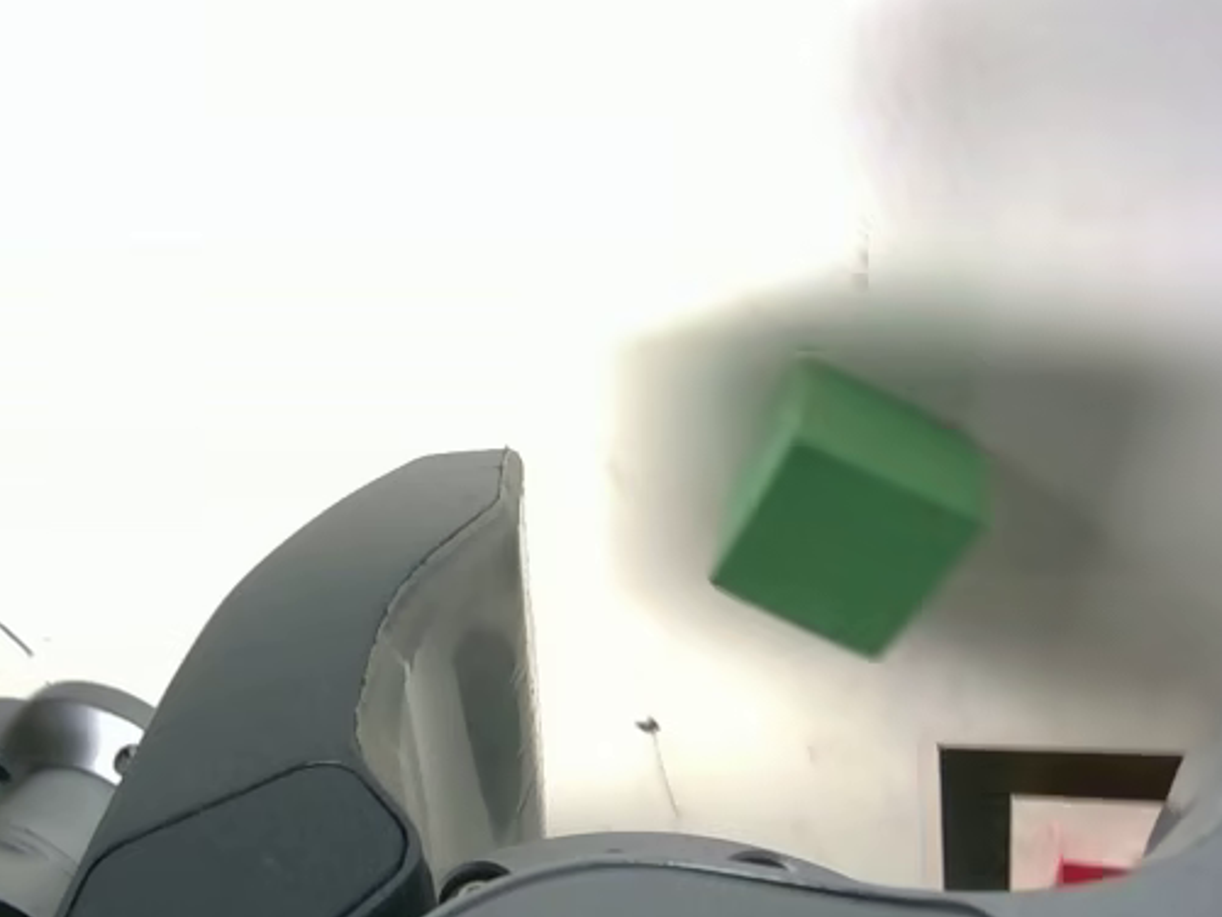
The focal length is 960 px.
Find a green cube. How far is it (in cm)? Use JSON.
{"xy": [862, 498], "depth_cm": 18.3}
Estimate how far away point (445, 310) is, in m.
0.233
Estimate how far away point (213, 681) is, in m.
0.084
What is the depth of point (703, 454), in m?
0.232
